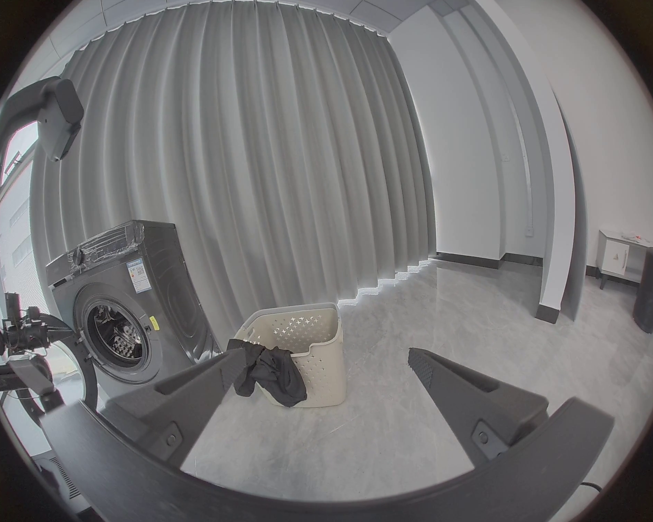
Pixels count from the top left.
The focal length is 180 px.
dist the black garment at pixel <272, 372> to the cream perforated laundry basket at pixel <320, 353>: 15.1 cm
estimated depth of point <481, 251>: 142.1 cm
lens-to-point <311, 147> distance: 104.2 cm
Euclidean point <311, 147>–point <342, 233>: 62.4 cm
